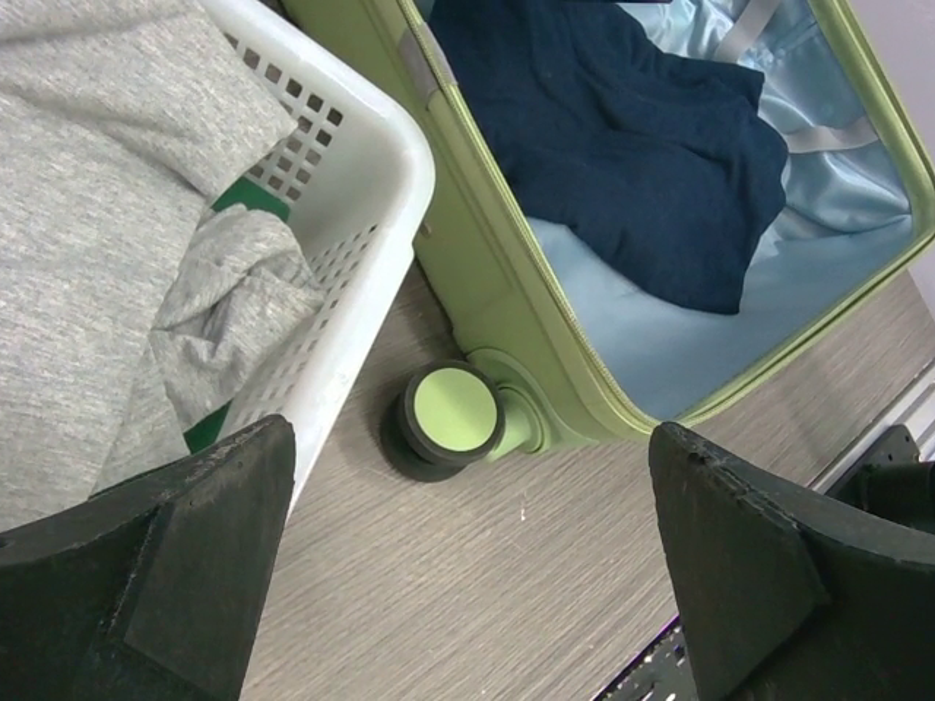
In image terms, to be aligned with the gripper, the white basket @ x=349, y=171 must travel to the right.
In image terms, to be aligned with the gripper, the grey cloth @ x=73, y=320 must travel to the right.
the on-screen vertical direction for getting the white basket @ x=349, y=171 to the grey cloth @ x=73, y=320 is down
